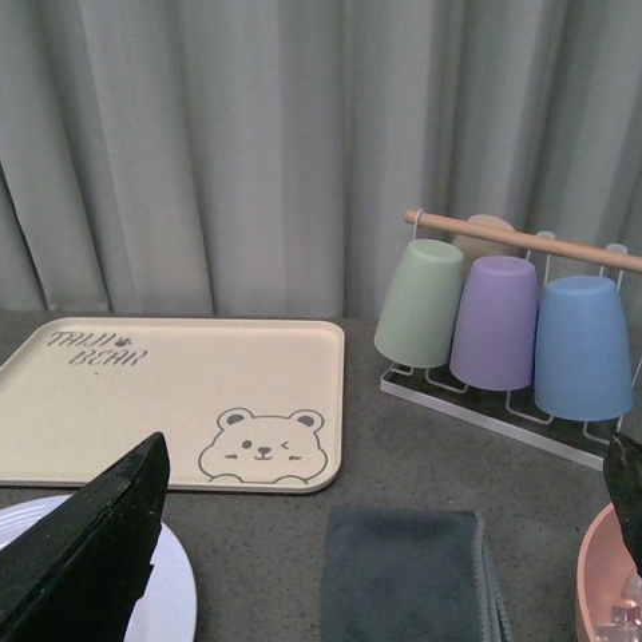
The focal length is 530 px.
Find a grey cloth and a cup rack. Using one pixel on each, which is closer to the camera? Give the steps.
Grey cloth: at (405, 577), depth ~ 37.8 cm
Cup rack: at (550, 242), depth ~ 48.8 cm
Depths: 37.8 < 48.8
Answer: grey cloth
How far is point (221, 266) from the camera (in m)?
0.70
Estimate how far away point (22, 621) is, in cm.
6.1
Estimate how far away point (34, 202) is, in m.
0.62
